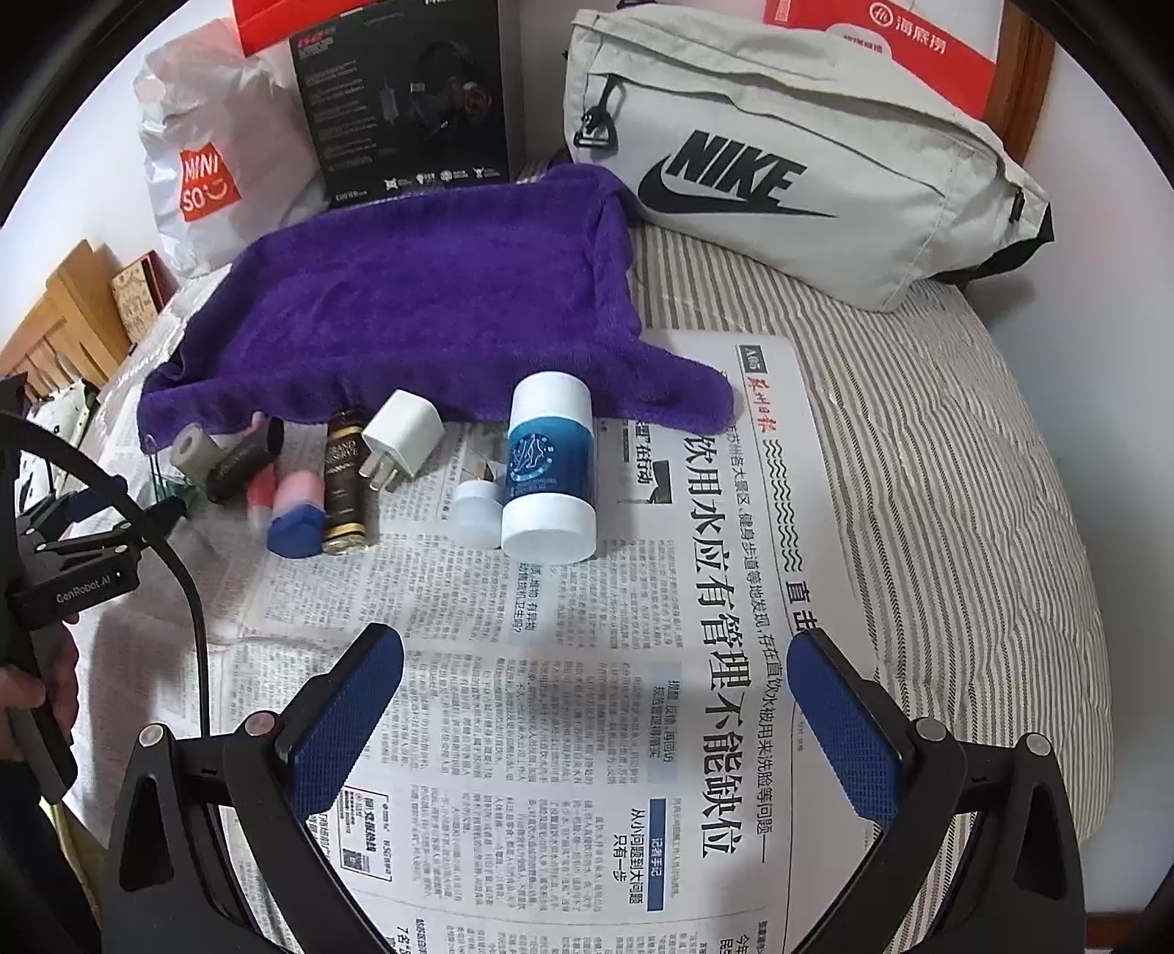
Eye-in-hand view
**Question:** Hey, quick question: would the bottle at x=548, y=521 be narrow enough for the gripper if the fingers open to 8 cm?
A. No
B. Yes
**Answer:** B.

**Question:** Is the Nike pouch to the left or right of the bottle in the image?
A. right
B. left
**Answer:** A.

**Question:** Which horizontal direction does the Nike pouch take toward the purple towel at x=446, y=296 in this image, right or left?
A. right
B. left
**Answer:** B.

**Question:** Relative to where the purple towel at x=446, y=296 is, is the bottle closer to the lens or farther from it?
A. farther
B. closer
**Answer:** B.

